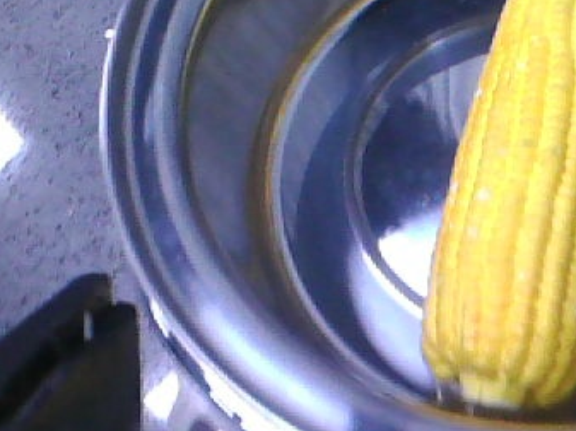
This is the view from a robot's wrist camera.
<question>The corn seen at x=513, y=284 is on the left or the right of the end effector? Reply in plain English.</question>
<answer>From the hand's current position, the corn seen at x=513, y=284 is to the right.</answer>
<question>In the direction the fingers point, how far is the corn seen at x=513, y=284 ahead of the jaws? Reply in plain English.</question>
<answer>For the fingertips to be even with the corn seen at x=513, y=284, the arm must advance 0.105 m.</answer>
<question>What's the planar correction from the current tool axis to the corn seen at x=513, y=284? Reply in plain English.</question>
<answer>The sideways and vertical offset from the gripper's axis to the corn seen at x=513, y=284 is 0.039 m right and 0.061 m down.</answer>
